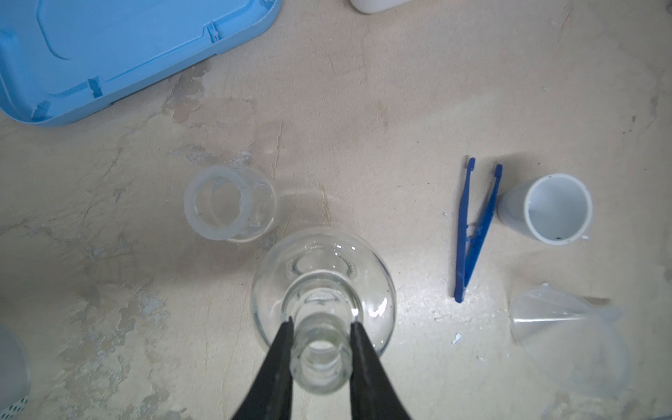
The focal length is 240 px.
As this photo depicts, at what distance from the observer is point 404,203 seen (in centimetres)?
19.4

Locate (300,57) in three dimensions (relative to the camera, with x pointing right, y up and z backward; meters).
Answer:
(-0.019, 0.115, -0.198)

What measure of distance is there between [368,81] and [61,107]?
0.854ft

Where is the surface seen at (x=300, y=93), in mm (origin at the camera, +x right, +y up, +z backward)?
(-19, 86, -198)

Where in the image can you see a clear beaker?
(229, 203)

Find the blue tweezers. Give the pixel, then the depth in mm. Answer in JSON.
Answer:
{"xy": [462, 242], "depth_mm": 187}

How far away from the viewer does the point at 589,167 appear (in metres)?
0.193

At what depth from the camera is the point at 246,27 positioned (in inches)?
7.23

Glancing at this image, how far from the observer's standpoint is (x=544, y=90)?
0.640 feet

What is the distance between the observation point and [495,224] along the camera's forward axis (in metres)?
0.192

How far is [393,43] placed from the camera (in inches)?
7.78

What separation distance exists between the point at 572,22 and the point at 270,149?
27.1 cm

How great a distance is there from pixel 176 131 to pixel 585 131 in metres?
0.340

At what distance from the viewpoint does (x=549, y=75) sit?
195 mm

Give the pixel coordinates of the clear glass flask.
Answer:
[324, 277]

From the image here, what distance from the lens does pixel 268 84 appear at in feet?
0.650

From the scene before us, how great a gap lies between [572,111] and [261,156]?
0.854 ft
